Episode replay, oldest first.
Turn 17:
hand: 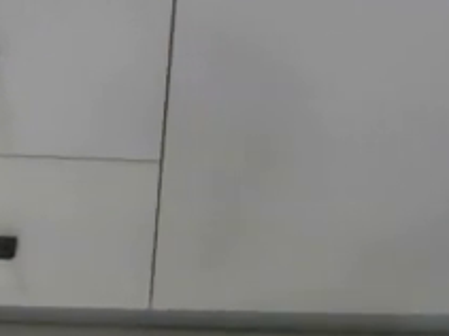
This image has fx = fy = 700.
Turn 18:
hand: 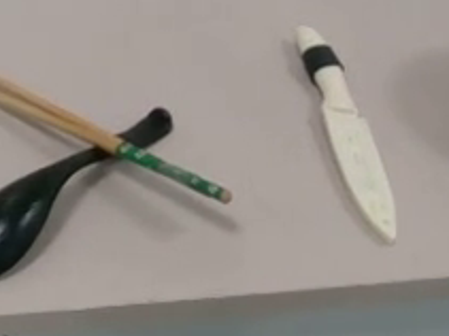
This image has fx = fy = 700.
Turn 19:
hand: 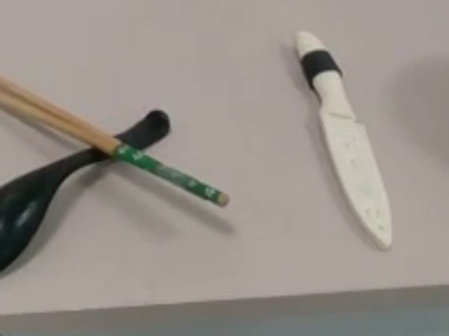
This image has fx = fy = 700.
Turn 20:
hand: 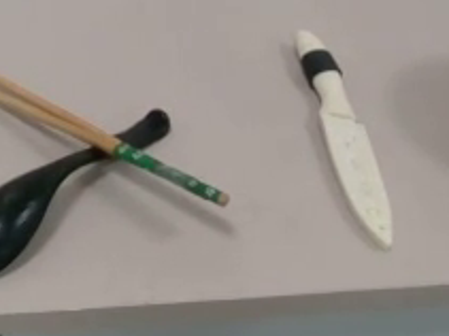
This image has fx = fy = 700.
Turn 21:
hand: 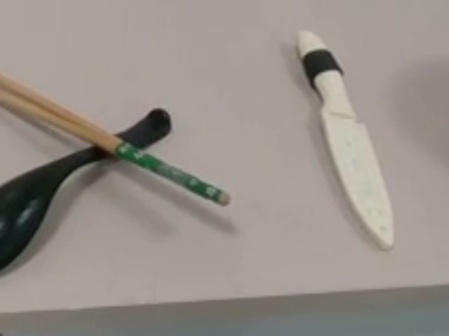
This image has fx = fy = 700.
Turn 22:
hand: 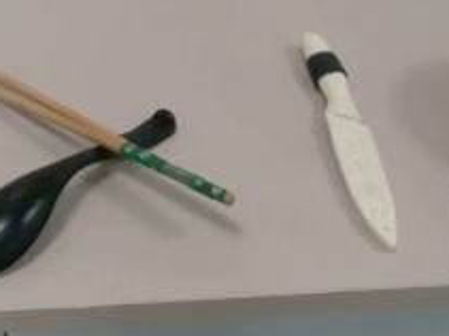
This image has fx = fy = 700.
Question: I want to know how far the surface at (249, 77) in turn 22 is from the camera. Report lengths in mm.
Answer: 502

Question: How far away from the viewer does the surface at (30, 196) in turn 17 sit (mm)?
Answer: 622

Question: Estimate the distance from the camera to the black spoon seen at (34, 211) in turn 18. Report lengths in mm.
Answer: 344

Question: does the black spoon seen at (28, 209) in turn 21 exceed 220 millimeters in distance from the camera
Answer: Yes.

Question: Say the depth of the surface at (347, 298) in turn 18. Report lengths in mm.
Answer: 362

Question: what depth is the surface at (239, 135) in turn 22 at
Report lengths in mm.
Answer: 449

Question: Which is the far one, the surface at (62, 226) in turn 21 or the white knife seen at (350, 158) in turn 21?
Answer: white knife seen at (350, 158) in turn 21

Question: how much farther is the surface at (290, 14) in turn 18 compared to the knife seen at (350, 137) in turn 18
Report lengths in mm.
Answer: 132

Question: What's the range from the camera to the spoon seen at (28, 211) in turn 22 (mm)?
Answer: 342

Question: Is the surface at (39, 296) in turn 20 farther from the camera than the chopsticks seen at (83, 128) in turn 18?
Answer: No.

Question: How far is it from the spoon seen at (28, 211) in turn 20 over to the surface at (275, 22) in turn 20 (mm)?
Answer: 295

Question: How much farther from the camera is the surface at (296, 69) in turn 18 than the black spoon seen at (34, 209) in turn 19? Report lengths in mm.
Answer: 167

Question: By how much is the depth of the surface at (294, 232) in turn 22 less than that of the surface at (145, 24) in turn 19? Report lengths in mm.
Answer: 155

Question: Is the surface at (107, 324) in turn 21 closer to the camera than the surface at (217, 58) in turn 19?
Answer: Yes.

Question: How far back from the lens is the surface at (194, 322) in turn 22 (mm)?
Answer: 350

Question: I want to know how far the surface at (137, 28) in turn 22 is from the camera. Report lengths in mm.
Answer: 537

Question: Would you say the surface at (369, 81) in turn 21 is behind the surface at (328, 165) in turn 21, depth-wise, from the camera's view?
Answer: Yes.

